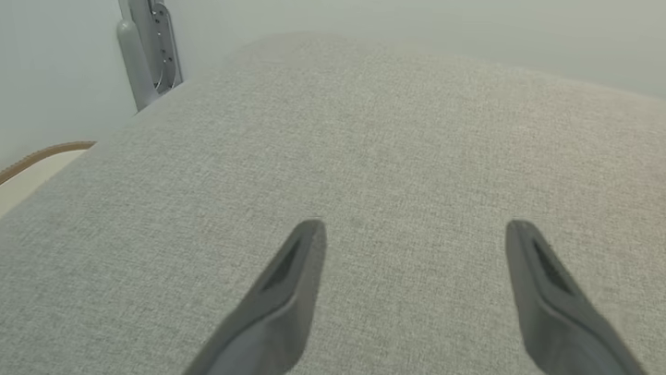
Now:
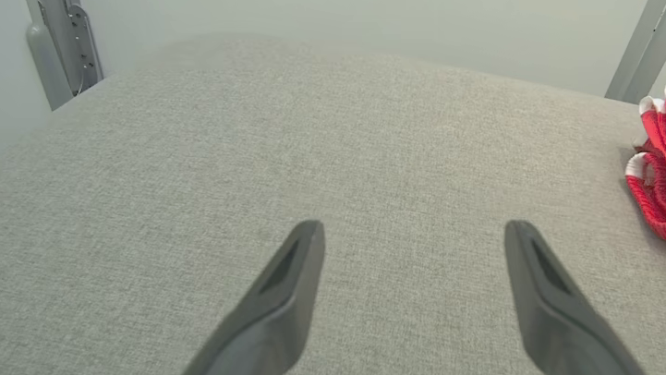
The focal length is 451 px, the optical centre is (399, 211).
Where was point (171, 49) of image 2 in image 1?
[256, 46]
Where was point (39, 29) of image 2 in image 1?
[128, 25]
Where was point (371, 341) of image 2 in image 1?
[460, 327]
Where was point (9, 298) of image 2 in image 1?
[134, 268]
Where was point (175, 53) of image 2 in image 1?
[260, 50]
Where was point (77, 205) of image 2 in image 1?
[187, 187]
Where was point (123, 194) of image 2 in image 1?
[227, 179]
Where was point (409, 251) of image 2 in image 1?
[493, 245]
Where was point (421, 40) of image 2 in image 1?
[486, 41]
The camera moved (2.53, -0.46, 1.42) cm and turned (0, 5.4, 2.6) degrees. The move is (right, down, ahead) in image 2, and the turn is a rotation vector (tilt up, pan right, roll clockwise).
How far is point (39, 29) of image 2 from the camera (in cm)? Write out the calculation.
In image 1: (128, 25)
Lens distortion: too large to triangulate
Estimated depth: about 67.0 cm
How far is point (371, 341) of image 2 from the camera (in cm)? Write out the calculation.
In image 1: (460, 327)
Lens distortion: small
Without the rotation = (460, 327) rotated by (0, -5.4, -2.6) degrees = (422, 324)
Disparity in x = 422 - 371 = 51 px
Pixels from centre = 422 - 399 = 23 px
Depth = (focal length * move right - pixels from centre * move ahead) / disparity = (451 * 2.53 - 23 * 1.42) / 51 = (1141.03 - 32.66) / 51 = 1108.37 / 51 = 21.7 cm
